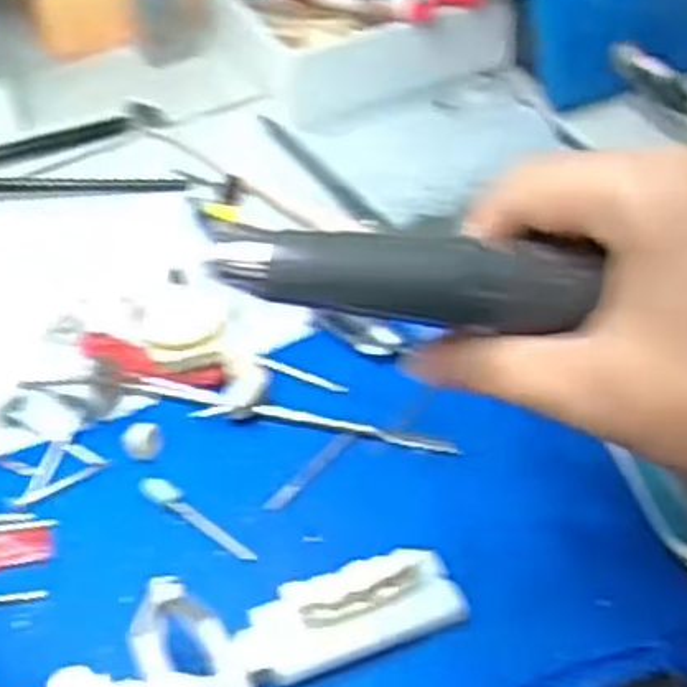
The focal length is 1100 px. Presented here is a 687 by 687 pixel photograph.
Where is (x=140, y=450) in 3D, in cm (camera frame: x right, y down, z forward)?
(-7.5, 3.9, 40.2)

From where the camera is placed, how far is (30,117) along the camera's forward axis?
569mm

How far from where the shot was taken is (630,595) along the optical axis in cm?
35.3

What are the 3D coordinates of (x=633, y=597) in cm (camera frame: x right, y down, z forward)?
(9.3, 8.1, 35.1)

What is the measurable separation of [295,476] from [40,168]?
0.246 metres

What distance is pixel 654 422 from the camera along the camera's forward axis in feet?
0.903

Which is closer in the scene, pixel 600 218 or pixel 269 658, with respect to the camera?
pixel 600 218

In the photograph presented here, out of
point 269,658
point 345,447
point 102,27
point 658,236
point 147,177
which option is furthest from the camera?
point 102,27

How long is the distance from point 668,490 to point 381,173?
214 millimetres

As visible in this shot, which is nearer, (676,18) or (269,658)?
(269,658)

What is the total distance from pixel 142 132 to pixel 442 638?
1.056 ft

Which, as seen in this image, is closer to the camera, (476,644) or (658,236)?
(658,236)

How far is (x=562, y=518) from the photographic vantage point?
376 millimetres

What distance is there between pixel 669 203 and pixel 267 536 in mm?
181

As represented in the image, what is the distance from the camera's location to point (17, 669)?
1.141ft

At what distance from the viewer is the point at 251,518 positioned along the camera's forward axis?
382 millimetres

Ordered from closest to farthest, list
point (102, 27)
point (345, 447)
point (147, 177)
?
1. point (345, 447)
2. point (147, 177)
3. point (102, 27)

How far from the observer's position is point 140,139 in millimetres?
558

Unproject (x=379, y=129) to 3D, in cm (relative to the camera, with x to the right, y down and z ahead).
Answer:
(1.7, -10.4, 54.6)

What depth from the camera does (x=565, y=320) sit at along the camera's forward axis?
295 mm

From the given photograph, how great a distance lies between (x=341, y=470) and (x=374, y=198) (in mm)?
159

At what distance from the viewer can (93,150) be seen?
55.6cm

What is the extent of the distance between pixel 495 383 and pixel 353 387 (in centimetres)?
12.4
